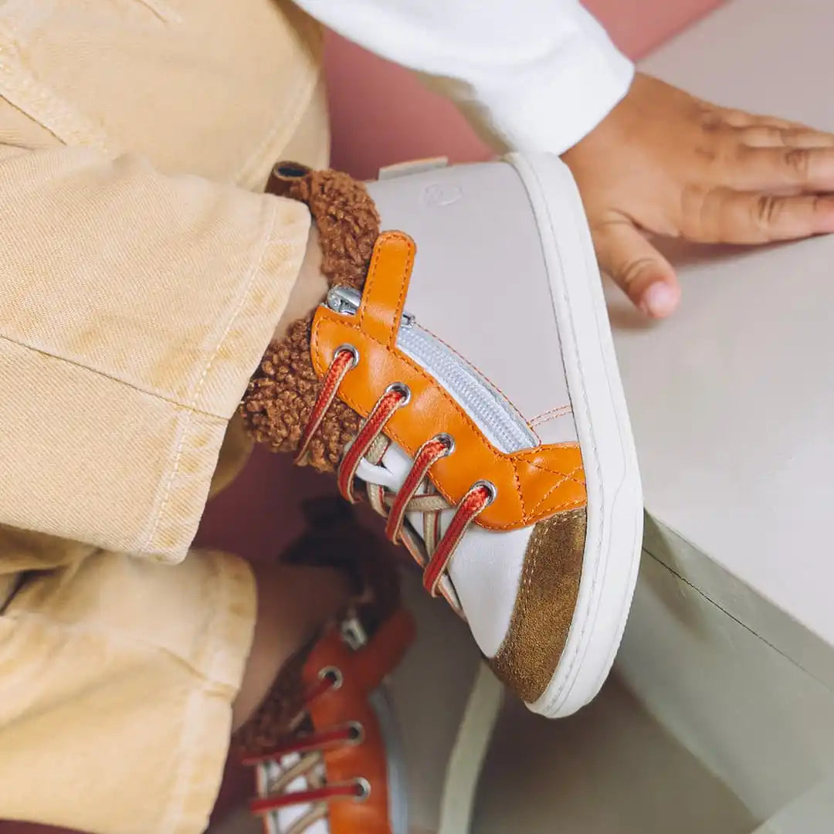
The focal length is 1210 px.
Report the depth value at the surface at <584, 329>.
32.2 cm.
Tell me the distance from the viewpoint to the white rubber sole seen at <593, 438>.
30.9 cm.
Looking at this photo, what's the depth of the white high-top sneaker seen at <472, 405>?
31.6 cm.
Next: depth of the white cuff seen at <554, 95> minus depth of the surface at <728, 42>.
-7.0 cm.
